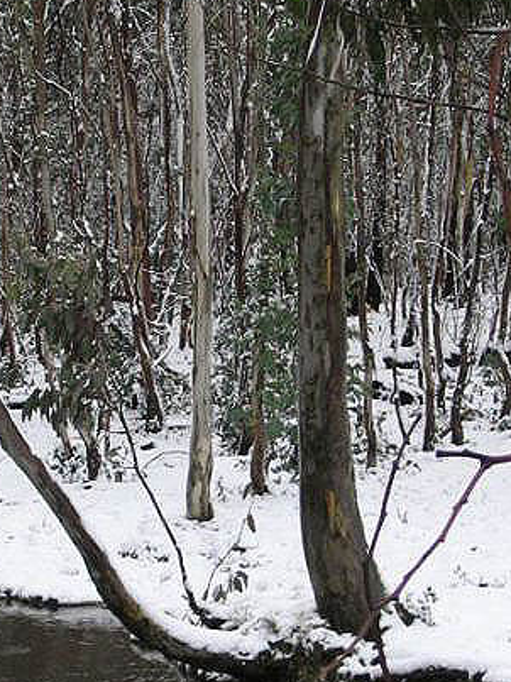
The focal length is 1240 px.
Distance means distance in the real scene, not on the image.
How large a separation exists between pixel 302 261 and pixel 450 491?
5309 millimetres

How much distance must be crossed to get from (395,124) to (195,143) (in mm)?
7510

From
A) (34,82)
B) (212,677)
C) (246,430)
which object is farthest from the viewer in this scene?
(34,82)

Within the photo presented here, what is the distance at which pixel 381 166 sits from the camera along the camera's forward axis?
1587cm

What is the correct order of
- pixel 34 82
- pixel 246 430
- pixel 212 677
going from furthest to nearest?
pixel 34 82, pixel 246 430, pixel 212 677

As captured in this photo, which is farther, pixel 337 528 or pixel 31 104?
pixel 31 104

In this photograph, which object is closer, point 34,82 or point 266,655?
point 266,655

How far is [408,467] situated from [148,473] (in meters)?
2.59

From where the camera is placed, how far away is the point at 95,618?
7.95 meters

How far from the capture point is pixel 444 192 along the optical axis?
800 inches

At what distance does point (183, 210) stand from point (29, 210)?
2.75 meters

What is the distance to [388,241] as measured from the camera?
652 inches

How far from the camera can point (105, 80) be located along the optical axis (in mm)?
14790

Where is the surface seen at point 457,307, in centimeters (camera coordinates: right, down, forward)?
(266, -43, 1663)

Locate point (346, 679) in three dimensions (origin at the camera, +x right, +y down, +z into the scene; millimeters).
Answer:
(463, 1714, 6184)

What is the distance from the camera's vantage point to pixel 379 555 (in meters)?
8.30

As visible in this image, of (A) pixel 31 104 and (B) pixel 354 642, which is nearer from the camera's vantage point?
(B) pixel 354 642

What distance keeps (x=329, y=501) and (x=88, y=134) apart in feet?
48.5

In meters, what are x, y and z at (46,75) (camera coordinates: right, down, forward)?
(-3.11, -3.92, 18.67)

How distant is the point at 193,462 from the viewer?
32.0 ft

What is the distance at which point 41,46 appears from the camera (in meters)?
14.6

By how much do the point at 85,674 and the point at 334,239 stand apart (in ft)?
9.03

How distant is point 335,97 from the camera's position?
606cm
